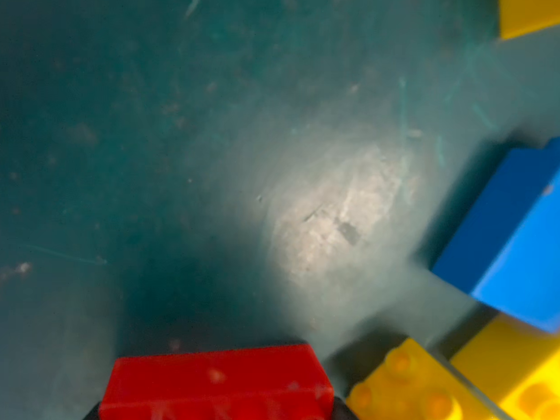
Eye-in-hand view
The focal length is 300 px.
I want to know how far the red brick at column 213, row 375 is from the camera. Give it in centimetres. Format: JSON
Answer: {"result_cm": 8.2}
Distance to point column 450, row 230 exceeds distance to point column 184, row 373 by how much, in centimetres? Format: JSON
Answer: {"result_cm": 2.1}
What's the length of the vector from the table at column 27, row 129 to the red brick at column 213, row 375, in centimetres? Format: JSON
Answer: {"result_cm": 7.9}
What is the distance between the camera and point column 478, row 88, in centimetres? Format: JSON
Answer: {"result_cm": 9.3}
